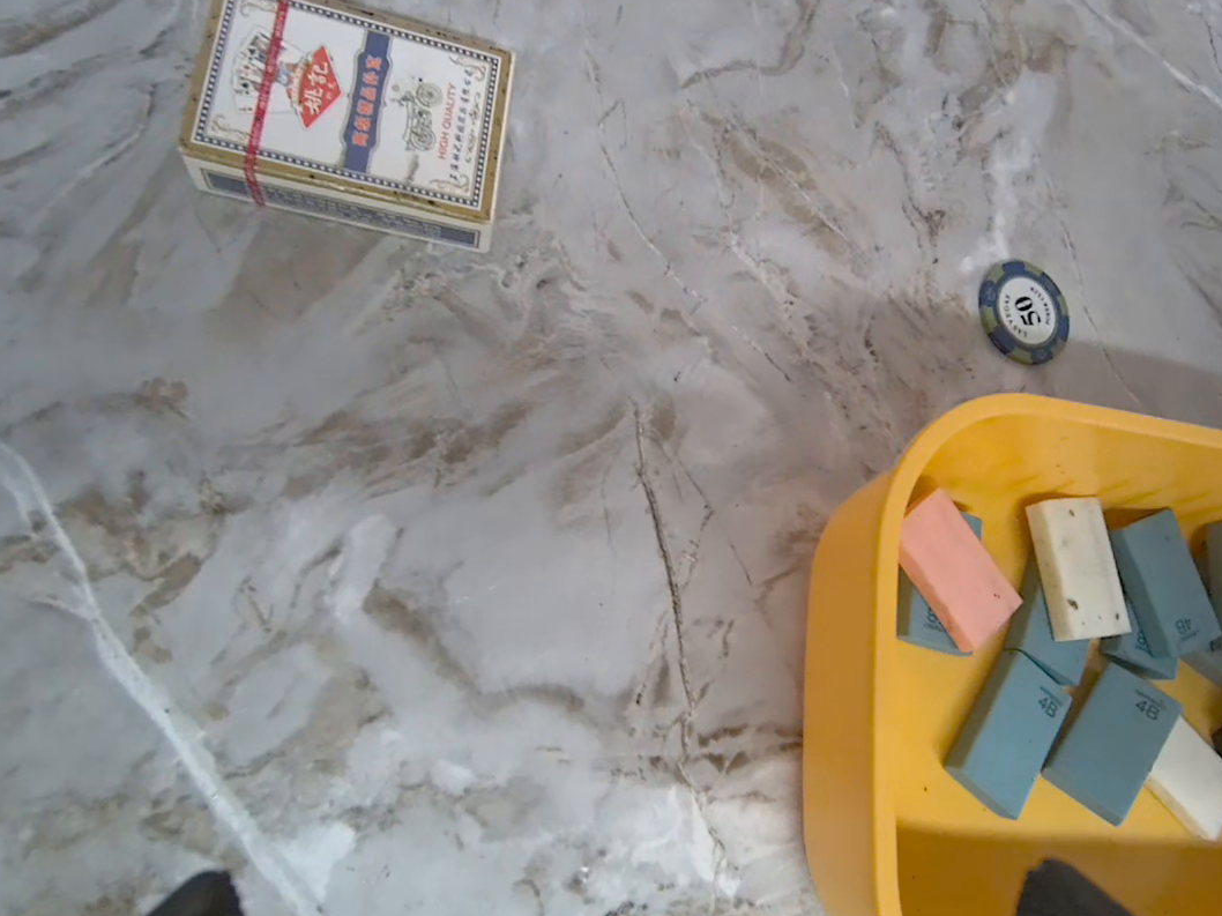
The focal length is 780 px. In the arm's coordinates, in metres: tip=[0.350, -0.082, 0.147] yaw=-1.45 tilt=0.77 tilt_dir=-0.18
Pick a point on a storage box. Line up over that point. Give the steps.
Storage box: at (348, 108)
Going straight down, the gripper lands at: (502, 779)
Error right in the picture: about -0.056 m
Error up in the picture: about 0.180 m
Picture right, in the arm's axes = (cos(yaw), sin(yaw)) = (cos(-1.45), sin(-1.45)) = (0.121, -0.993)
Picture up, in the arm's axes = (-sin(yaw), cos(yaw)) = (0.993, 0.121)
Move = error right * picture right + error up * picture up = -0.056 * (0.121, -0.993) + 0.180 * (0.993, 0.121) = (0.172, 0.077) m
Target = tip + move = (0.350, -0.082) + (0.172, 0.077) = (0.522, -0.005) m
Distance to move = sqrt(0.172^2 + 0.077^2) = 0.188 m
Already lined up (within 0.02 m)? 0.188 >= 0.02, so no
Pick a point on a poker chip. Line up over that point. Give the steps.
Poker chip: at (1026, 310)
Going straight down, the gripper lands at: (502, 779)
Error right in the picture: about 0.194 m
Error up in the picture: about 0.157 m
Picture right, in the arm's axes = (cos(yaw), sin(yaw)) = (cos(-1.45), sin(-1.45)) = (0.121, -0.993)
Picture up, in the arm's axes = (-sin(yaw), cos(yaw)) = (0.993, 0.121)
Move = error right * picture right + error up * picture up = 0.194 * (0.121, -0.993) + 0.157 * (0.993, 0.121) = (0.179, -0.174) m
Target = tip + move = (0.350, -0.082) + (0.179, -0.174) = (0.529, -0.256) m
Distance to move = sqrt(0.179^2 + (-0.174)^2) = 0.250 m
Already lined up (within 0.02 m)? 0.250 >= 0.02, so no
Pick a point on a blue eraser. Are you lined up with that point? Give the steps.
Blue eraser: at (1118, 734)
Going straight down, the gripper lands at: (502, 779)
Error right in the picture: about 0.199 m
Error up in the picture: about 0.010 m
Picture right, in the arm's axes = (cos(yaw), sin(yaw)) = (cos(-1.45), sin(-1.45)) = (0.121, -0.993)
Picture up, in the arm's axes = (-sin(yaw), cos(yaw)) = (0.993, 0.121)
Move = error right * picture right + error up * picture up = 0.199 * (0.121, -0.993) + 0.010 * (0.993, 0.121) = (0.034, -0.196) m
Target = tip + move = (0.350, -0.082) + (0.034, -0.196) = (0.384, -0.278) m
Distance to move = sqrt(0.034^2 + (-0.196)^2) = 0.199 m
Lined up (within 0.02 m)? 0.199 >= 0.02, so no
